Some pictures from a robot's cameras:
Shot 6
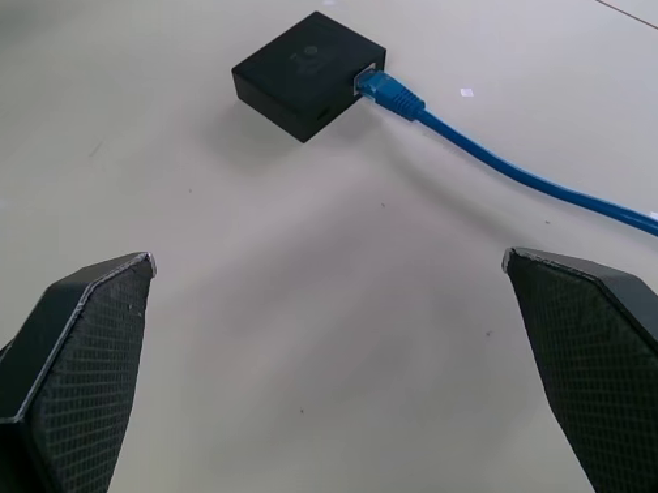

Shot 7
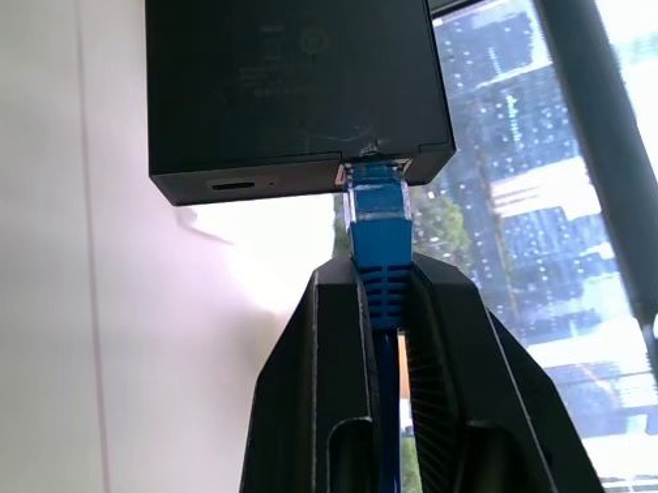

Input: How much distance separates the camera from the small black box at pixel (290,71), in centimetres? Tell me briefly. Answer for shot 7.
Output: Measured from the camera, the small black box at pixel (290,71) is 9.7 cm away.
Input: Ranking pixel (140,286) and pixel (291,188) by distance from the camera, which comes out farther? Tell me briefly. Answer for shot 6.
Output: Checking pixel (140,286) against pixel (291,188), the farther from the camera turns out to be pixel (291,188).
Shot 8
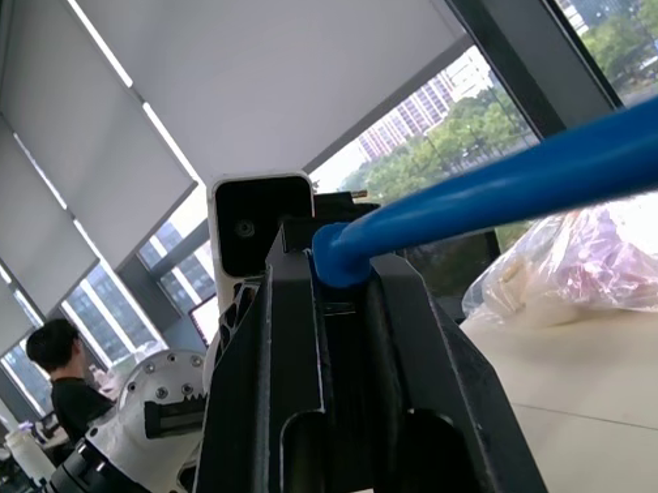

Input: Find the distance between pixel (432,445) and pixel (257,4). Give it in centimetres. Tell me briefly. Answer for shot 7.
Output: The distance of pixel (432,445) from pixel (257,4) is about 8.5 cm.
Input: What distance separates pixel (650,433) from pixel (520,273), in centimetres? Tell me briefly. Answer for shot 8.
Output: The vector from pixel (650,433) to pixel (520,273) has a length of 25.3 cm.
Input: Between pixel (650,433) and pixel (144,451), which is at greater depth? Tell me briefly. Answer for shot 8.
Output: Of pixel (650,433) and pixel (144,451), the one farther from the camera is pixel (650,433).
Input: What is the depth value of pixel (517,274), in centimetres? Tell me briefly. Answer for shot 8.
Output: Pixel (517,274) is at a depth of 59.1 cm.
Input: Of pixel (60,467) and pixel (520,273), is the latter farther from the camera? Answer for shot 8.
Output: Yes.
